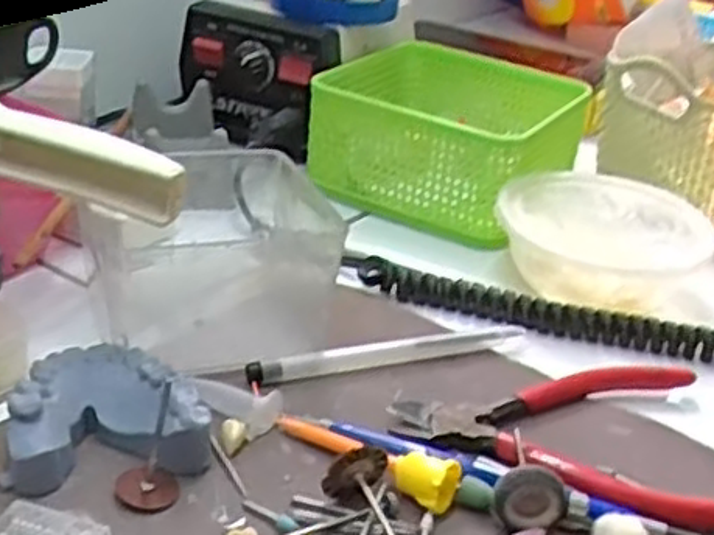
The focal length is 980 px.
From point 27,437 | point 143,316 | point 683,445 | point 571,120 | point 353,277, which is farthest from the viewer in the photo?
point 571,120

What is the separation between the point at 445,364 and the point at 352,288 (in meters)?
0.069

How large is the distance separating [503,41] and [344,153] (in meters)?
0.441

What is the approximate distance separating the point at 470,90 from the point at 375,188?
0.128m

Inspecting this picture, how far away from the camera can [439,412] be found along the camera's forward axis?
37.4 cm

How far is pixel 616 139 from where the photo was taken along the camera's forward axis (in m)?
0.574

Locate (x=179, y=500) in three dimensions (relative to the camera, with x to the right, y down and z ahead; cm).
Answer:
(-6.0, 7.8, 33.0)

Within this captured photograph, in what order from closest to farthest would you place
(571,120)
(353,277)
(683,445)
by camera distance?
(683,445) → (353,277) → (571,120)

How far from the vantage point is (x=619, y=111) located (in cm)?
56.7

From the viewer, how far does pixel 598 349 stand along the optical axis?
444mm

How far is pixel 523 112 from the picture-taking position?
24.24 inches

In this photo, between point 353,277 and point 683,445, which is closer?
point 683,445

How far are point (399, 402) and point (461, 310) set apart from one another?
0.088 metres

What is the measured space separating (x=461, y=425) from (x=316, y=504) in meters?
0.068

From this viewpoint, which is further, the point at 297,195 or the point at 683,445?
the point at 297,195

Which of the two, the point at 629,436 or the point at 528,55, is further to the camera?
the point at 528,55

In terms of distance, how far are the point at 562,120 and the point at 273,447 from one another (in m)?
0.265

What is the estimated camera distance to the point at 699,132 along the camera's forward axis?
520mm

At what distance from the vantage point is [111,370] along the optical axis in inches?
14.15

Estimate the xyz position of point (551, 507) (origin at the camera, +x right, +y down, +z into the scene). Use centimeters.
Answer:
(6.5, 8.0, 32.5)

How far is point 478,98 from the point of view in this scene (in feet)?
2.051

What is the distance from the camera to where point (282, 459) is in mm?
353

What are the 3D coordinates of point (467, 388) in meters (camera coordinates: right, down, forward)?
(0.046, 0.050, 0.405)
